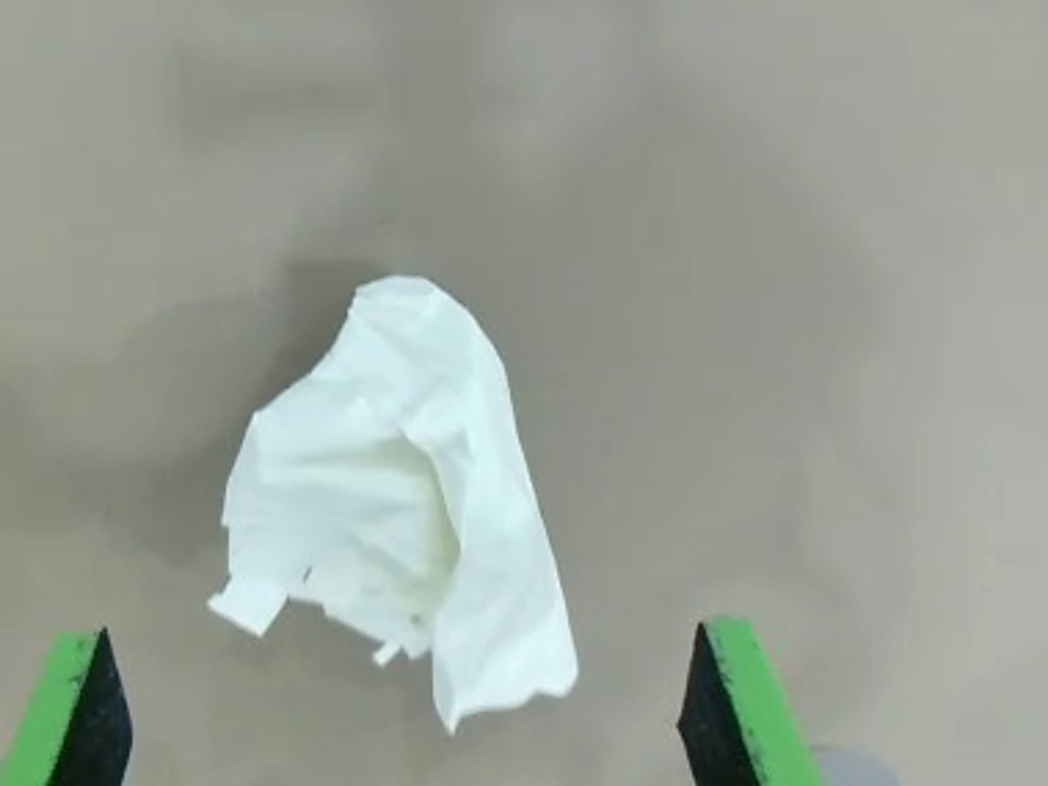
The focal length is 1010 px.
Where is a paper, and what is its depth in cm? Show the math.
Position in the image: (381, 508)
Edge pixels: (228, 555), (527, 475)
Span in the image = √((527 - 228)² + (555 - 475)²) = 310 px
Actual span ≈ 5.3 cm
Distance = focal length · actual span / span in the image = 1010 · 5.3 / 310 = 17.3 cm
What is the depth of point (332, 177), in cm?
17.4
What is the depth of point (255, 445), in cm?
16.1
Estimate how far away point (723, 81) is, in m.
0.173
